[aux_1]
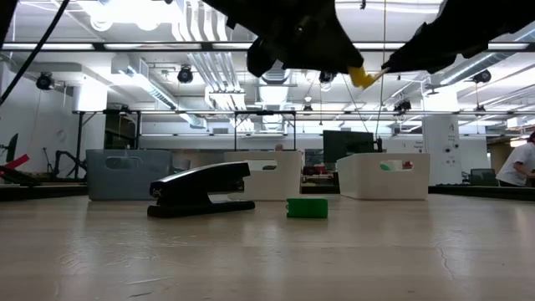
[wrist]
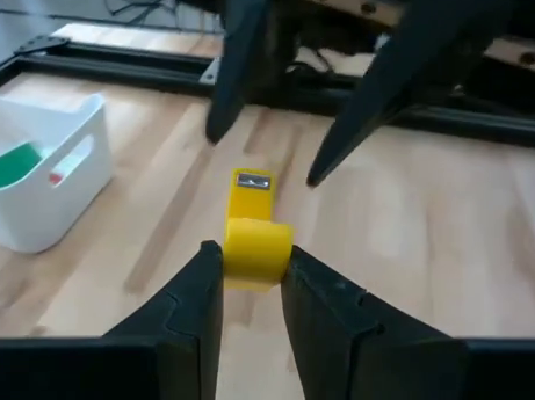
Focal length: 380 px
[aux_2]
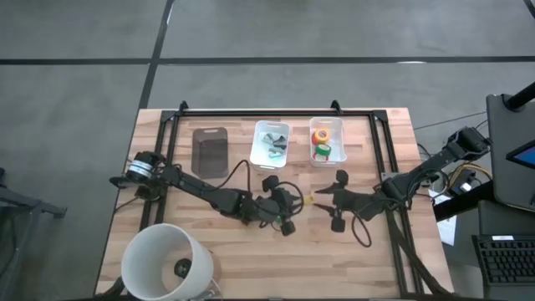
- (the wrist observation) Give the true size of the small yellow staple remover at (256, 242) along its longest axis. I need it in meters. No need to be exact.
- about 0.04 m
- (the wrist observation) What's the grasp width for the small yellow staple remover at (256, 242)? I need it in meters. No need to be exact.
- about 0.02 m
